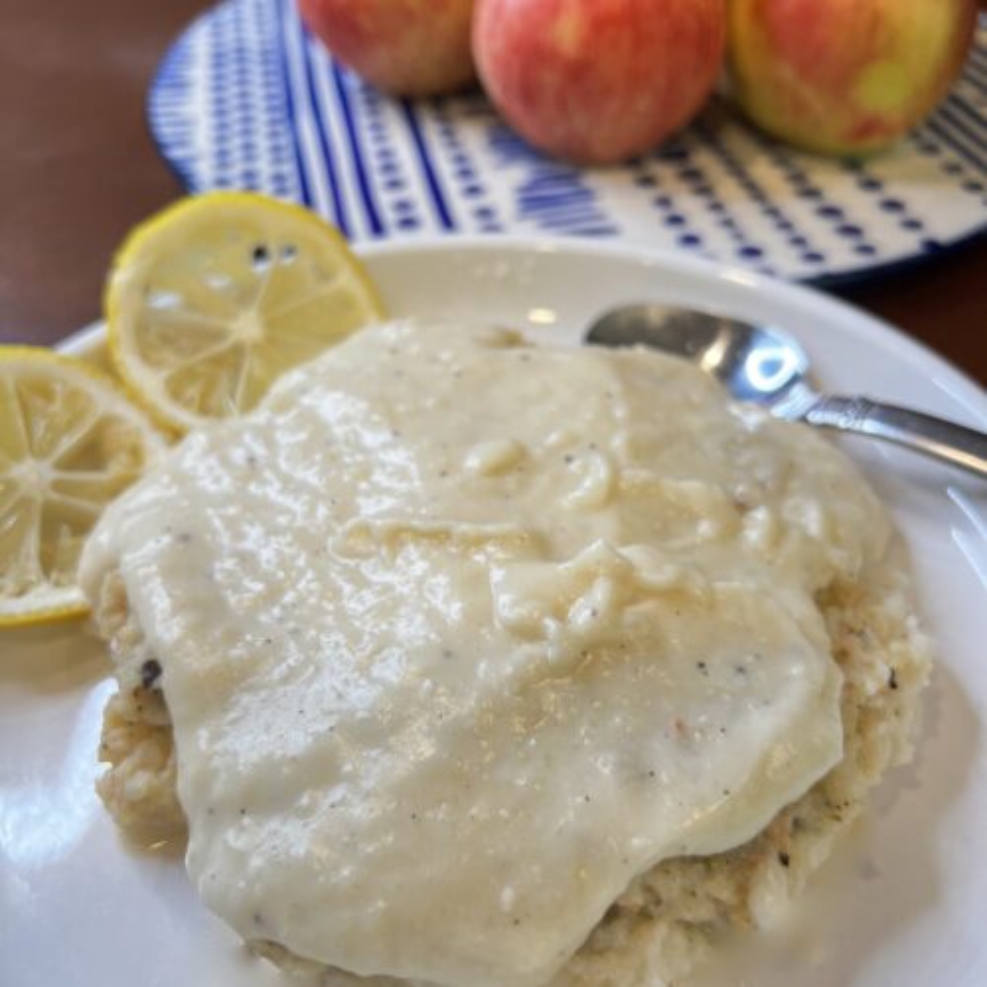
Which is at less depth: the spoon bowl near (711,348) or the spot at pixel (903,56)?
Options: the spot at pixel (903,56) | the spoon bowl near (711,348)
the spoon bowl near (711,348)
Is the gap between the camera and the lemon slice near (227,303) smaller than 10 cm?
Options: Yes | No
No
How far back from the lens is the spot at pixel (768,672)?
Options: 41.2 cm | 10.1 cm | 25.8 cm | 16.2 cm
25.8 cm
